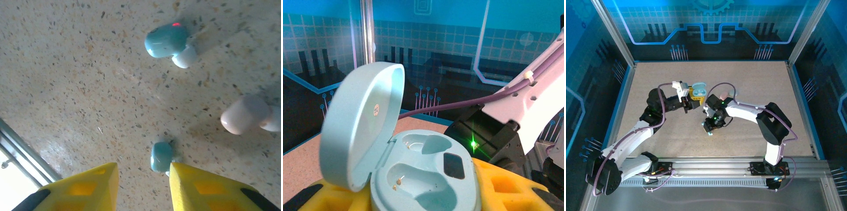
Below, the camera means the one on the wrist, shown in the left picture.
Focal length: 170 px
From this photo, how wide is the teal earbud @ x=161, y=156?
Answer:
approx. 0.015 m
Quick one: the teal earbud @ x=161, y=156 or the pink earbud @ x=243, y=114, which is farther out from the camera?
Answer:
the teal earbud
